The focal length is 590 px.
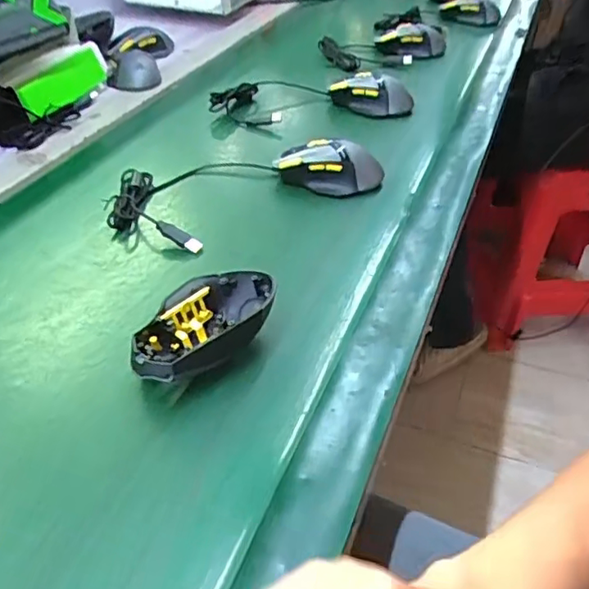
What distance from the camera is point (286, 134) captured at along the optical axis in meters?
0.749

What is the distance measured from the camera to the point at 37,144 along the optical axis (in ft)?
2.265

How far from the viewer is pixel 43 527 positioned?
0.349 meters

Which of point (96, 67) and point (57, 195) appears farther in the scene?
point (96, 67)

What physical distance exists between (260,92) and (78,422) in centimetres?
54.9

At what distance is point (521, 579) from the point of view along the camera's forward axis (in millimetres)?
264

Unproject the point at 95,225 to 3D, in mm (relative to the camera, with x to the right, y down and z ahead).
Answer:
(-192, -66, 576)

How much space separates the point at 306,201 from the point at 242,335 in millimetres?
255

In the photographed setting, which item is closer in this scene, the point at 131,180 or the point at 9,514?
the point at 9,514

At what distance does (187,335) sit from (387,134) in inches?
19.76

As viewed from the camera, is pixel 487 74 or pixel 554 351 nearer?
pixel 487 74

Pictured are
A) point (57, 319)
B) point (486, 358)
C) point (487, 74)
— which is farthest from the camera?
point (486, 358)

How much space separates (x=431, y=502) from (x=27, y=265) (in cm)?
92.1

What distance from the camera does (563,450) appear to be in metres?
1.243

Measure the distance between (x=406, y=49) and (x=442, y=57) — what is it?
74mm

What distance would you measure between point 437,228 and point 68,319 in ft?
1.119

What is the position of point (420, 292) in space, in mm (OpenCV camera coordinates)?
(108, -1, 497)

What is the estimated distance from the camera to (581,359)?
4.685 ft

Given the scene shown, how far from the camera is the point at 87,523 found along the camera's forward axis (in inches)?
13.88

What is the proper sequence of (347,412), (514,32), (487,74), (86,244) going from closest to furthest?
1. (347,412)
2. (86,244)
3. (487,74)
4. (514,32)

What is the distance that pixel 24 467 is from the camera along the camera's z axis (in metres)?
0.373

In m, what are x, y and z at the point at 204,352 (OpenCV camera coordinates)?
(-0.062, 0.040, 0.407)

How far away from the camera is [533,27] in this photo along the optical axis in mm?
1258
